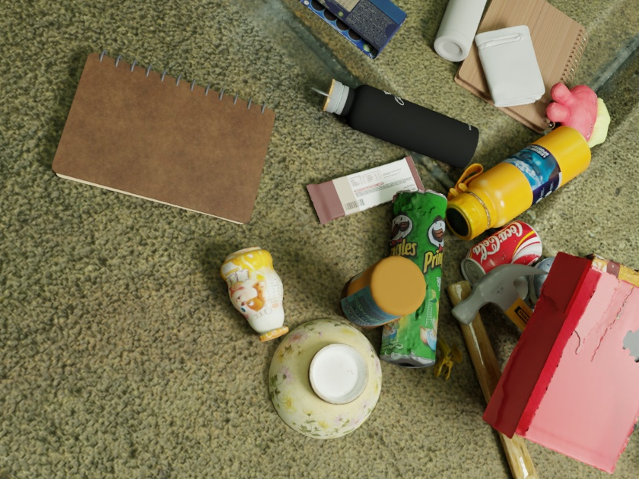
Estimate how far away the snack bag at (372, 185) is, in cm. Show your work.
Opposite edges: (313, 205), (416, 170)
Physical size across the line of sight ≈ 14.5 cm
Apparent size = √((416 − 313)² + (205 − 170)²) = 109 px
Focal length ≈ 700 px
Depth = focal length × physical size ÷ apparent size = 700 × 14.5 ÷ 109 = 93.1 cm
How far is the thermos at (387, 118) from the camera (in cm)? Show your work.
Opposite edges: (314, 90), (476, 150)
Physical size across the line of sight ≈ 23.3 cm
Apparent size = √((476 − 314)² + (150 − 90)²) = 173 px
Depth = focal length × physical size ÷ apparent size = 700 × 23.3 ÷ 173 = 94.3 cm
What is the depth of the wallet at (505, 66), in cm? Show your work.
Opposite edges: (500, 29), (521, 105)
Physical size across the line of sight ≈ 11.7 cm
Apparent size = √((521 − 500)² + (105 − 29)²) = 79 px
Depth = focal length × physical size ÷ apparent size = 700 × 11.7 ÷ 79 = 103.7 cm
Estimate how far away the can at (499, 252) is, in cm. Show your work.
Opposite edges: (460, 265), (540, 238)
Physical size across the line of sight ≈ 11.5 cm
Apparent size = √((540 − 460)² + (265 − 238)²) = 84 px
Depth = focal length × physical size ÷ apparent size = 700 × 11.5 ÷ 84 = 95.8 cm
